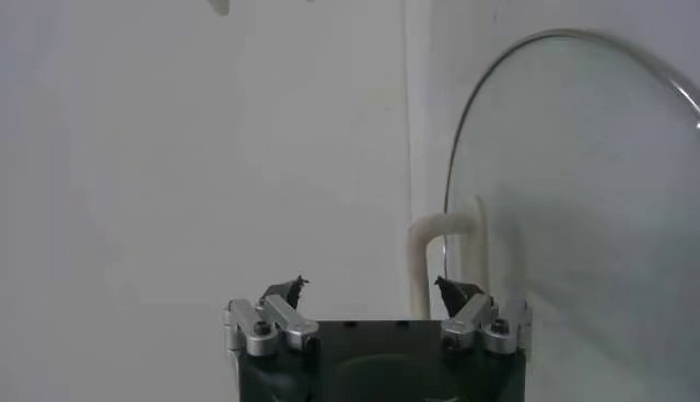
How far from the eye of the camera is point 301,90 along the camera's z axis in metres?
0.506

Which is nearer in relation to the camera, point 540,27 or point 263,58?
point 540,27

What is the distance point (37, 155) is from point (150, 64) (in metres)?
0.189

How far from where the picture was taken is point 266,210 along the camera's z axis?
52.1 centimetres

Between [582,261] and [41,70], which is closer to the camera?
[582,261]

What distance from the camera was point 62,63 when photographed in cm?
45.6

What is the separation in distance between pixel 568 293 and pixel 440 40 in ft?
0.881

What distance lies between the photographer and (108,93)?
0.468 meters

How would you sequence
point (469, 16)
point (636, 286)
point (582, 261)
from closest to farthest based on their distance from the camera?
1. point (636, 286)
2. point (582, 261)
3. point (469, 16)

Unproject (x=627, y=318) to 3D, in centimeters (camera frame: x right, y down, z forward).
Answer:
(11.3, 4.7, 14.6)

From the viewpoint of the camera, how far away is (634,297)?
5.56 inches

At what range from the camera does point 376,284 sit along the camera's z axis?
56.1cm

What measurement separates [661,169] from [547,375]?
0.444 feet

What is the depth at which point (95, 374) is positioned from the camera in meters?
0.526

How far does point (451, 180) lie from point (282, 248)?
0.283 metres

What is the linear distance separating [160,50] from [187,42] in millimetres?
37

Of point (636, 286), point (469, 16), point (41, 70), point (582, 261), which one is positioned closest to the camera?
point (636, 286)

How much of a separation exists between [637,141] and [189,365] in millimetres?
604

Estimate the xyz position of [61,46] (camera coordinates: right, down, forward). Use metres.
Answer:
(-0.369, -0.199, 0.453)

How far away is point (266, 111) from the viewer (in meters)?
0.502

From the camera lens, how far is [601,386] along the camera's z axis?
0.162 m

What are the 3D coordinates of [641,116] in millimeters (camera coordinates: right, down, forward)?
(109, -32, 134)

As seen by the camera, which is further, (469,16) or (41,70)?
(41,70)
